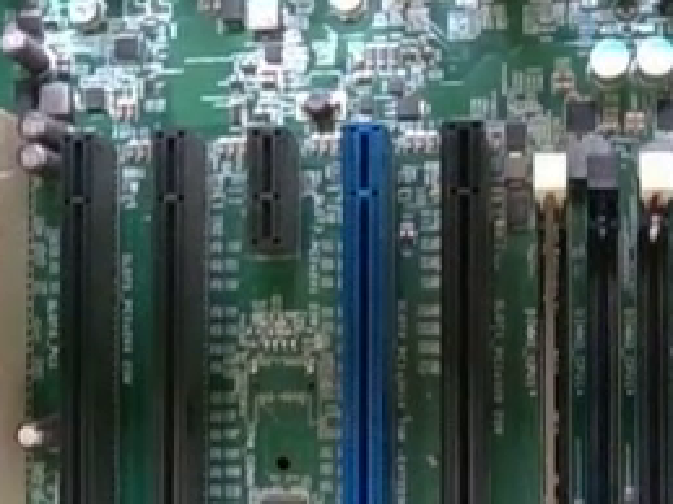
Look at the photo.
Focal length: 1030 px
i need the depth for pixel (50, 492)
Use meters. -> 0.23 m
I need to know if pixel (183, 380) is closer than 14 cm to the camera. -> No
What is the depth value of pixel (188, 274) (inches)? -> 9 in
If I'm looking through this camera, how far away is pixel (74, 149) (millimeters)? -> 230 mm
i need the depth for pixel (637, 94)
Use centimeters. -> 21 cm
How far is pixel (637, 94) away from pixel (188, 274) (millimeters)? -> 102 mm
